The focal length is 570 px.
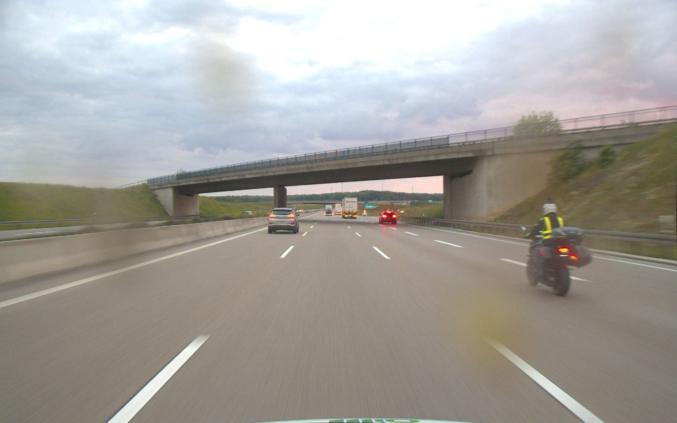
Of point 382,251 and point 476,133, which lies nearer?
point 382,251

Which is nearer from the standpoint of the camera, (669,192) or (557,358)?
(557,358)

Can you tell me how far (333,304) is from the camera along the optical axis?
9115mm

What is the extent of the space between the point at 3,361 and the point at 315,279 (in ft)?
24.2

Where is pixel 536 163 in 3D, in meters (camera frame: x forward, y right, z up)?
(48.17, 16.31, 3.61)

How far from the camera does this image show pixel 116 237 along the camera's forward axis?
57.4 ft

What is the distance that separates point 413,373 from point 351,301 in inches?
161

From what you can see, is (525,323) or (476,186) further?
(476,186)

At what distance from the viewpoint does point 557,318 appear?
8.04m

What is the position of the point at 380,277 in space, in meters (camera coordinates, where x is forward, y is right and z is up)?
(12.76, 0.82, -1.49)

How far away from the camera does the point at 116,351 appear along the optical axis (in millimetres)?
5965

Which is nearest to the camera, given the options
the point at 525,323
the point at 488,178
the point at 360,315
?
the point at 525,323

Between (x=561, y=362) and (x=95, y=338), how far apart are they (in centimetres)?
513

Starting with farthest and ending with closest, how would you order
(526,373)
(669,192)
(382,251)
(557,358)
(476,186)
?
(476,186) > (669,192) > (382,251) > (557,358) > (526,373)

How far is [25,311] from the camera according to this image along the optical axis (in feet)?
27.3

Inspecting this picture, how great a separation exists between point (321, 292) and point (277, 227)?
24413 mm

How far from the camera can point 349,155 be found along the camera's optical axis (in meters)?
66.5

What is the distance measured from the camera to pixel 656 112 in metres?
40.9

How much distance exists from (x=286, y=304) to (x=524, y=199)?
43362 mm

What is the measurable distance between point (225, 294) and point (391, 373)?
5.45 meters

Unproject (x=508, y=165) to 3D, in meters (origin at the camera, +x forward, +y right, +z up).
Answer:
(50.28, 14.51, 3.55)

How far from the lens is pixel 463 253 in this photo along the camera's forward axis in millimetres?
20495

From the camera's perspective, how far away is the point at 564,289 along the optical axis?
10926mm
